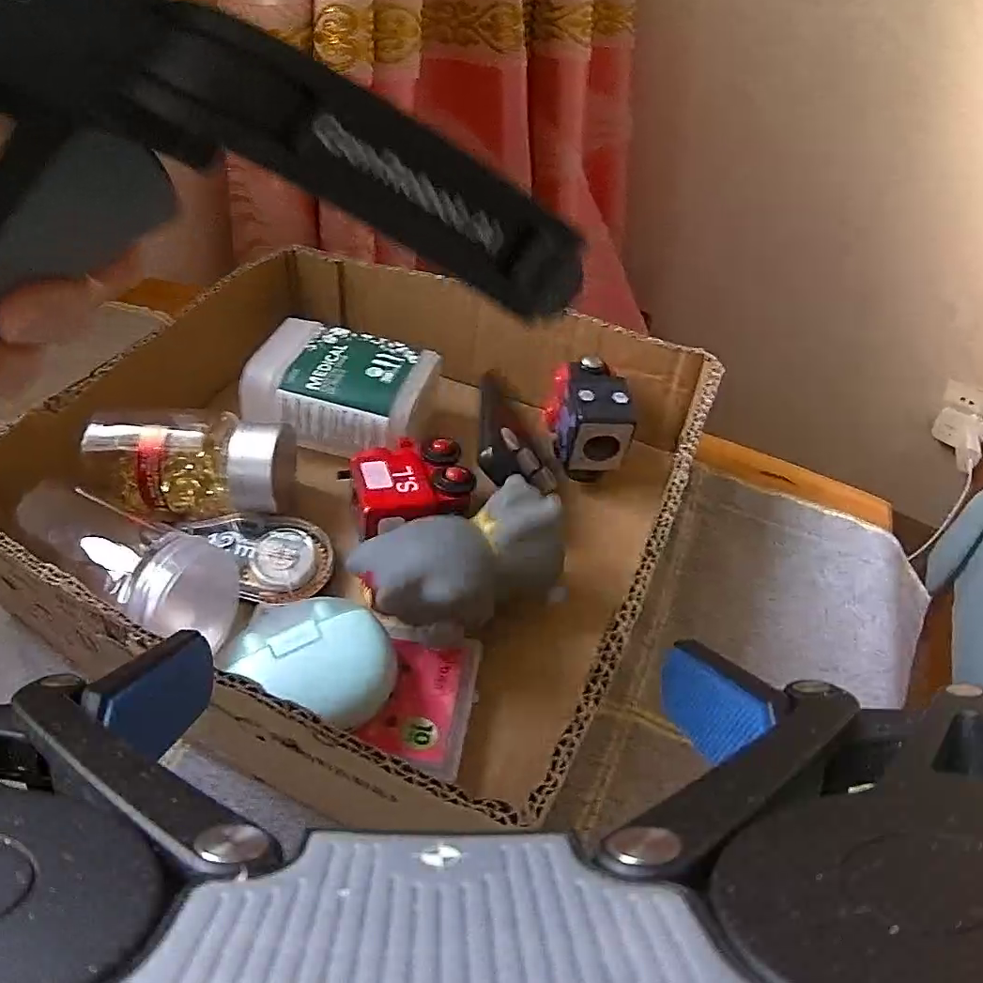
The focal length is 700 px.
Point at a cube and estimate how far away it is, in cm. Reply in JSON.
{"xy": [591, 423], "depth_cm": 29.9}
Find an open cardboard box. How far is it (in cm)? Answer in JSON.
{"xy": [690, 437], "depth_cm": 27.0}
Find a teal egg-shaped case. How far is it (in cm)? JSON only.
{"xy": [314, 663], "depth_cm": 22.0}
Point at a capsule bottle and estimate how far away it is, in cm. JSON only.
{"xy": [183, 461], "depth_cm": 28.0}
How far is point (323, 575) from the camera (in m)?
0.278
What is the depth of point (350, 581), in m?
0.284
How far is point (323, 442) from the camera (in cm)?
32.1
